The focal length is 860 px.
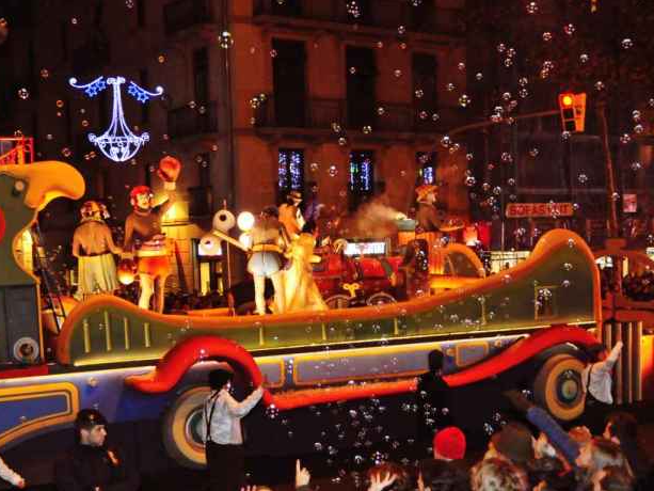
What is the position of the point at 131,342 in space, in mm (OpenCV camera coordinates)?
(-2172, 1074, 9493)

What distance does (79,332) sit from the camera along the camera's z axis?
9.20 metres

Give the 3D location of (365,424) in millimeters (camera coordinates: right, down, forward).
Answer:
(488, 2276, 10909)

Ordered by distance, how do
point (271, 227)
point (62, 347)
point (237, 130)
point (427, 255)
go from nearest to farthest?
point (62, 347) → point (271, 227) → point (427, 255) → point (237, 130)

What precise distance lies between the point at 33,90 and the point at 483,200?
18.7 meters

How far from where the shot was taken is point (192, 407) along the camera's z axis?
9.51m

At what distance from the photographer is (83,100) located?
3181 cm

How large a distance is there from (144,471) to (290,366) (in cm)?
207

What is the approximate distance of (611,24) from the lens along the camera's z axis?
21538 mm

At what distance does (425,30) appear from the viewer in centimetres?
2819

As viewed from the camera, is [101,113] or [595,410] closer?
[595,410]

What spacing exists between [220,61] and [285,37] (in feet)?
6.95

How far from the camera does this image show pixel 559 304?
39.2ft

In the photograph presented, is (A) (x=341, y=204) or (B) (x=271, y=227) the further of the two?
(A) (x=341, y=204)

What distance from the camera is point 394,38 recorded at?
2745 cm

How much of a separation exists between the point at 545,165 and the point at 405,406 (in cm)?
2177

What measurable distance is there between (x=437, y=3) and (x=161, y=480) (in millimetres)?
22192

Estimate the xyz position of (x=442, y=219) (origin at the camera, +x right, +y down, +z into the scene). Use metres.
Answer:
(1.78, -0.40, 13.32)

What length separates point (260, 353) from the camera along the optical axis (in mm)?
10109

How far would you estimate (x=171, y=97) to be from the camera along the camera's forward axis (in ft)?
88.3

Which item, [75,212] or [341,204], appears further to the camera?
[75,212]

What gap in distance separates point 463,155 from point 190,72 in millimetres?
10136

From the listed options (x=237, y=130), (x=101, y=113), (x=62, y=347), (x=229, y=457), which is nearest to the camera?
(x=229, y=457)
